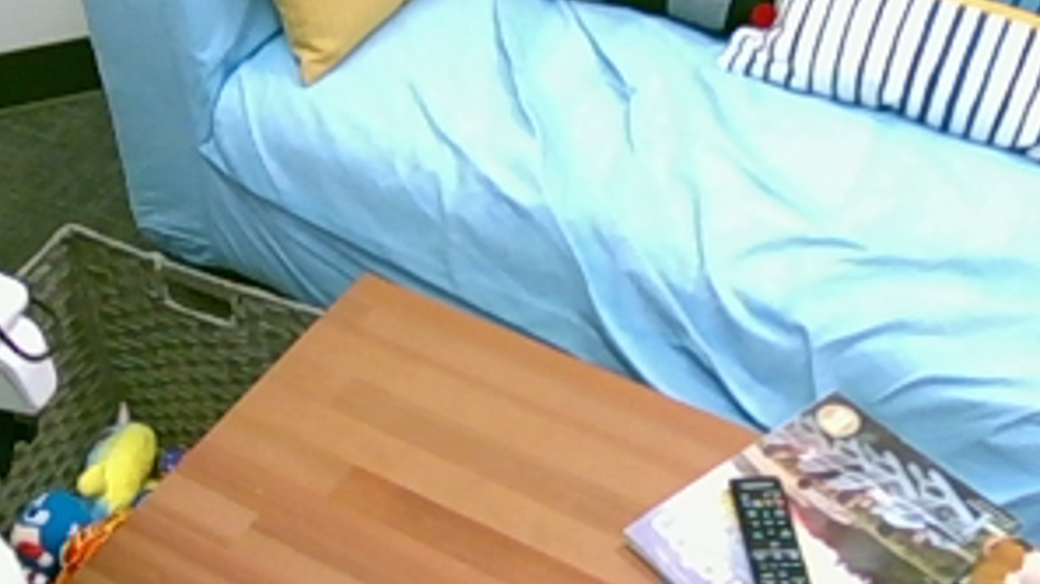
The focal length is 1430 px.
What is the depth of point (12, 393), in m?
1.17
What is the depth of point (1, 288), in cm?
114.5
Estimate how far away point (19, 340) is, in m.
1.15
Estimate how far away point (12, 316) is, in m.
1.13
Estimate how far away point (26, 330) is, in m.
1.16
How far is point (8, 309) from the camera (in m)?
1.13
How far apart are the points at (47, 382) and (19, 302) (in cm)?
7.3
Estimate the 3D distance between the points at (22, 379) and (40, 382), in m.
0.02
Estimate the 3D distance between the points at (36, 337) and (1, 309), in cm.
4.3
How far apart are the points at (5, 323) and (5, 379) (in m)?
0.06
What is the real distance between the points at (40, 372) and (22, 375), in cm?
2.2
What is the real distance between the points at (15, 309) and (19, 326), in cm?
1.9
